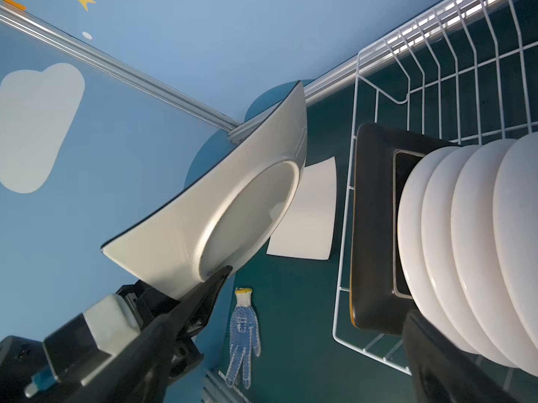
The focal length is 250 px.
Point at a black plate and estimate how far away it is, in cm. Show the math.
Location: (388, 149)
Edges: (362, 328), (407, 131)
Span in pixels = sqrt((407 - 362)^2 + (328 - 131)^2) = 202 px
Physical span ≈ 19.9 cm
Distance from the camera = focal length * physical span / span in pixels = 250 * 19.9 / 202 = 24.6 cm
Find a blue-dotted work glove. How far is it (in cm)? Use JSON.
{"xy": [245, 341], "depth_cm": 65.5}
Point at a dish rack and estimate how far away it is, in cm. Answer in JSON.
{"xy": [517, 59], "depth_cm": 35.0}
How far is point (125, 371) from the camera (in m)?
0.068
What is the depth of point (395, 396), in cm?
36.8
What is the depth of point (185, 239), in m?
0.212
